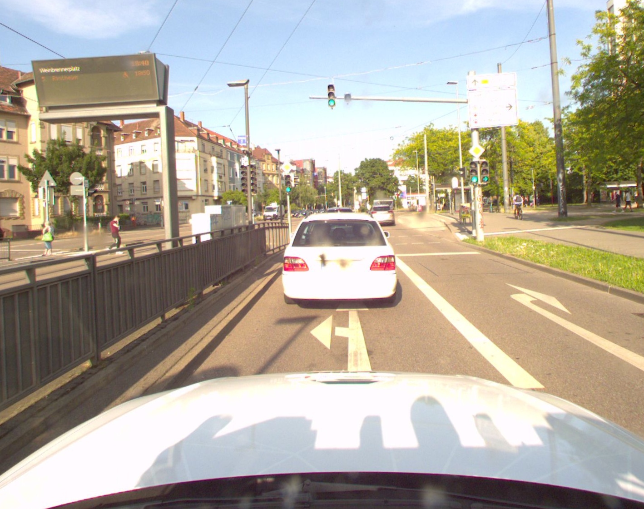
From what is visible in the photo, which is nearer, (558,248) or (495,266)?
(495,266)

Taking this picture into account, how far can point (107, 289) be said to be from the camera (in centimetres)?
414

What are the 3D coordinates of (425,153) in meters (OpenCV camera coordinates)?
(14.93, -14.43, 61.99)

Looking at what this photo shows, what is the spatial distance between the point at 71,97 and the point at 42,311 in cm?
387

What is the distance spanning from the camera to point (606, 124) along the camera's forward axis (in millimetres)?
20665

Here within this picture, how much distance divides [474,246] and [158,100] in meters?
12.2

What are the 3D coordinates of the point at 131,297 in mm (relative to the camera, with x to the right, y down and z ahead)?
(-1937, 409, 4621)

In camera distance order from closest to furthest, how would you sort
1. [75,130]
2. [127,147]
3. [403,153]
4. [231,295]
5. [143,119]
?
[143,119], [231,295], [75,130], [403,153], [127,147]

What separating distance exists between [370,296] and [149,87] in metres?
4.10

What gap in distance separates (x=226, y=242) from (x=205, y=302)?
2.10 meters

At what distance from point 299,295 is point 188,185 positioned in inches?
2786

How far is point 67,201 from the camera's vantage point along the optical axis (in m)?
47.6

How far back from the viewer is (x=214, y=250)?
748 cm

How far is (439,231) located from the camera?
79.2ft

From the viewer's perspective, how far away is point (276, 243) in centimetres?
1453

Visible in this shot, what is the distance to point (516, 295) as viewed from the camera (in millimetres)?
7472

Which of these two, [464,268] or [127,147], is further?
[127,147]

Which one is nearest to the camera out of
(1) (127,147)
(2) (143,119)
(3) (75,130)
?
(2) (143,119)

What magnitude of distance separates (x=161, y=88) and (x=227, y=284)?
3.45 metres

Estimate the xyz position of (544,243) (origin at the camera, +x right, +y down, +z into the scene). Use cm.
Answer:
(695, -36, 1361)

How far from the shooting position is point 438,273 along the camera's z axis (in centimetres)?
999

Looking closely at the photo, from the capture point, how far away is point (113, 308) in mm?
4275

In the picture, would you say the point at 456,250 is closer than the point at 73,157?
Yes
